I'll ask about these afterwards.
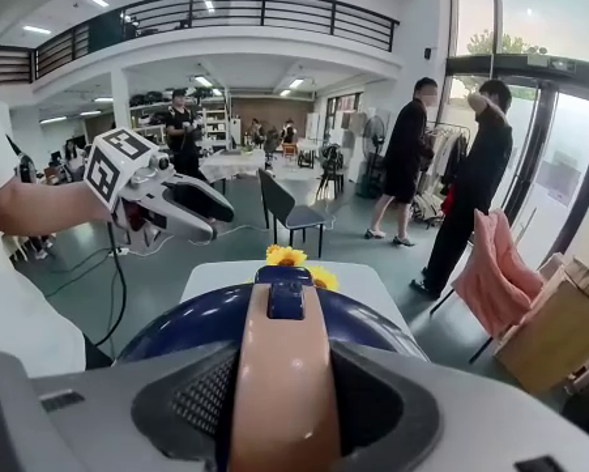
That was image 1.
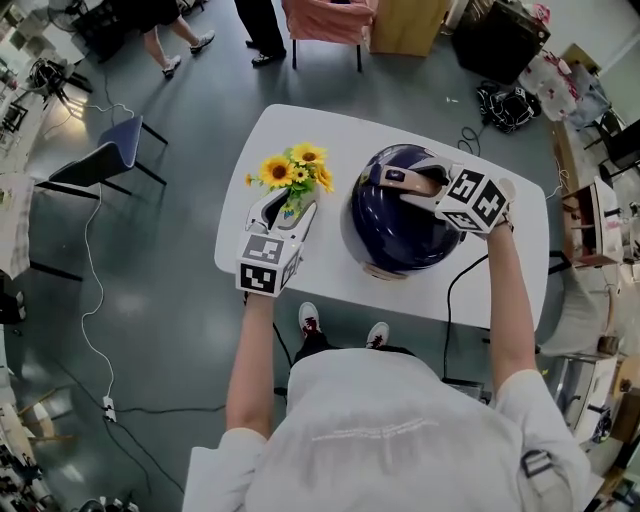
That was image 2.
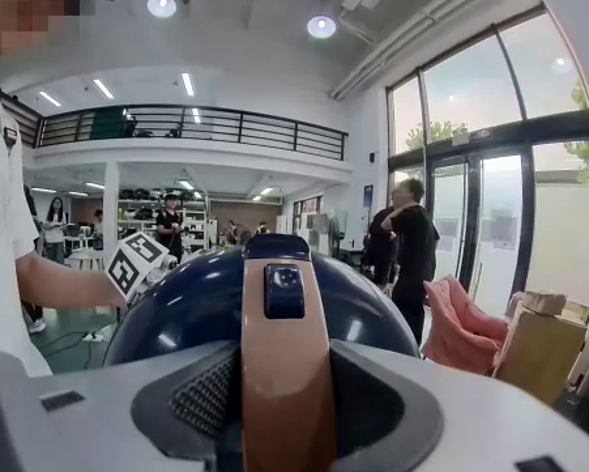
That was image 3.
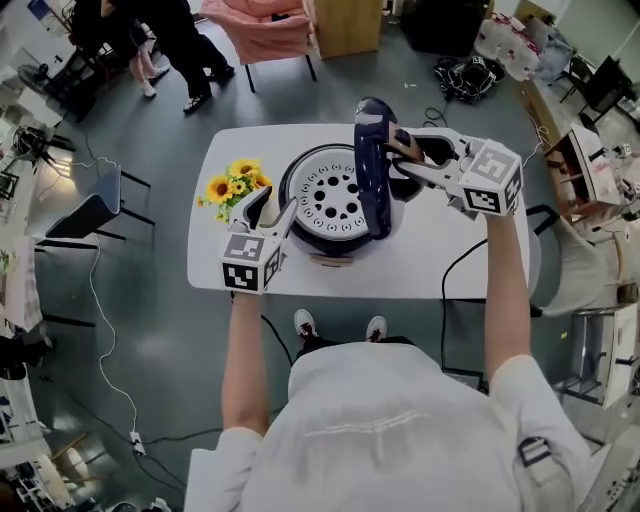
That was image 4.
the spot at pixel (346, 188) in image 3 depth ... 4.93 meters
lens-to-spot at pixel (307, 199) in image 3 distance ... 6.69 meters
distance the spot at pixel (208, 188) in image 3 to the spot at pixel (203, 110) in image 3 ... 2.90 meters
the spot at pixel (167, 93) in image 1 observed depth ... 2.87 meters
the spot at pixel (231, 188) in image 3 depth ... 6.50 meters
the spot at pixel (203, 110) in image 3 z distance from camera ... 3.87 meters
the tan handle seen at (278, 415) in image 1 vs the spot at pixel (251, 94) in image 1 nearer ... the tan handle seen at (278, 415) in image 1
